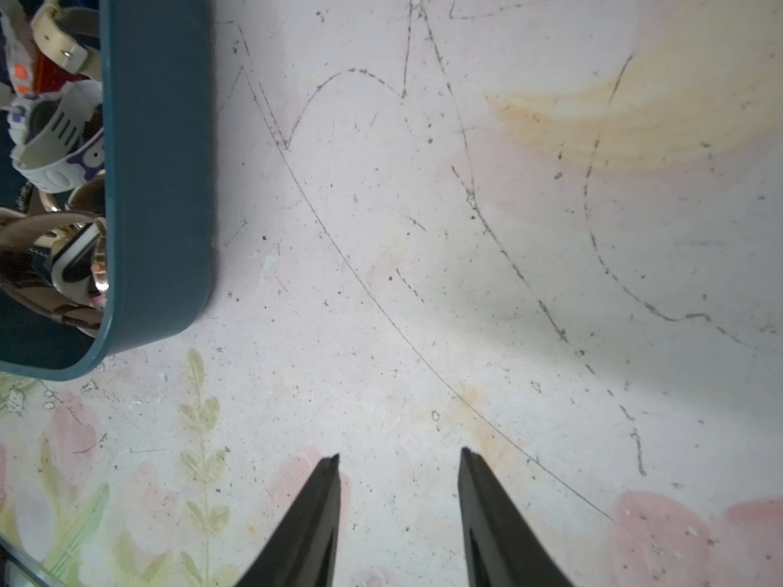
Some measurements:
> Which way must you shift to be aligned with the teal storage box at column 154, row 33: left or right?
Left
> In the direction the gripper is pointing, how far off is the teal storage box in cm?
12.6 cm
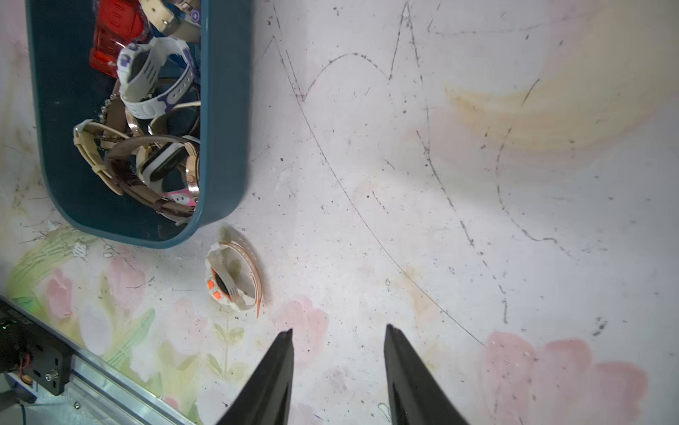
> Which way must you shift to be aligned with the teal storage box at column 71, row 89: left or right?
Left
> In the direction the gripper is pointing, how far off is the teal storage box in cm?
16.6 cm
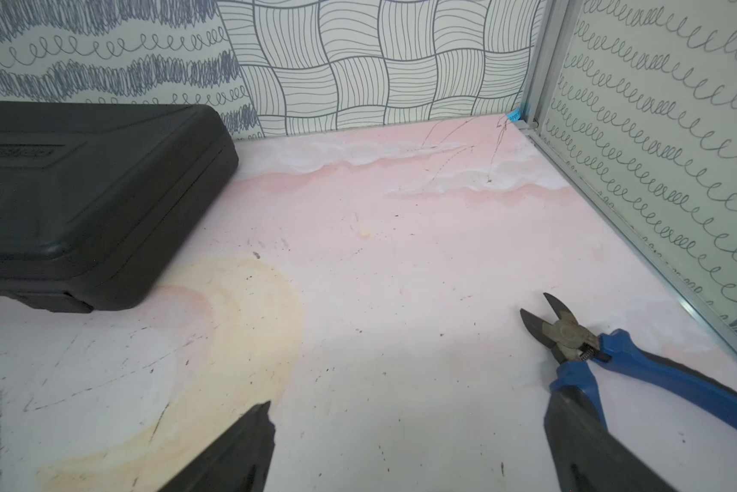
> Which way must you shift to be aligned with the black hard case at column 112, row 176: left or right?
Left
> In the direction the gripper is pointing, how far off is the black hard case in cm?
13.3 cm
